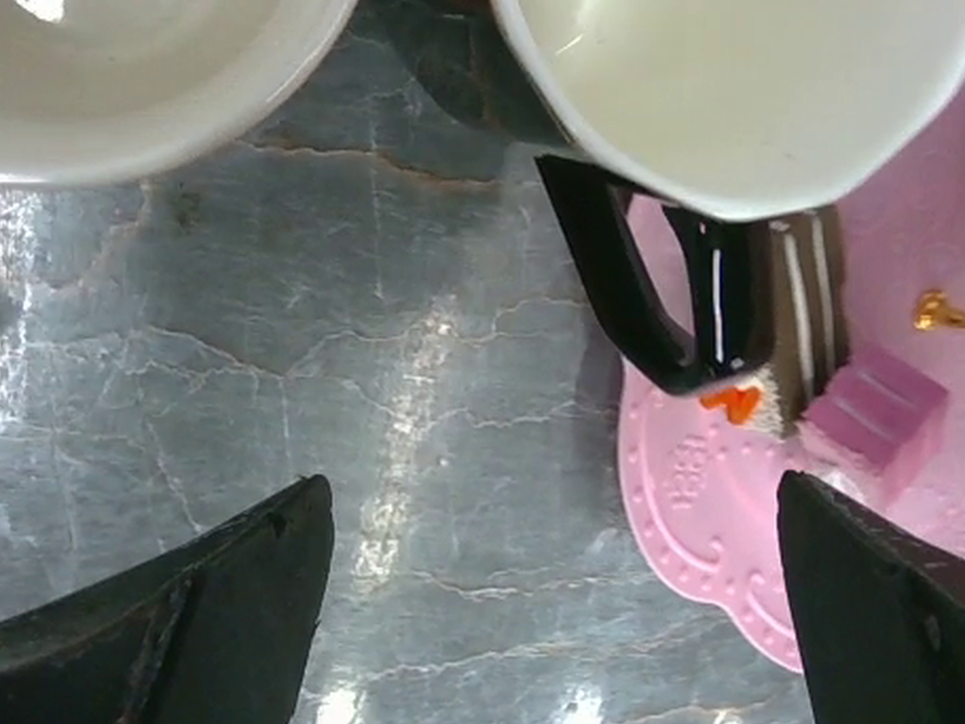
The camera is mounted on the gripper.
If the gripper moves 20 cm forward, will its fingertips undershoot the mug located at (77, 30)? no
Going by the photo, to move the mug located at (77, 30) to where the black handle located at (726, 257) is, would you go right or left? right
In this photo, which way must the black handle located at (726, 257) travel vertically to reach the mug located at (77, 30): up or down? up
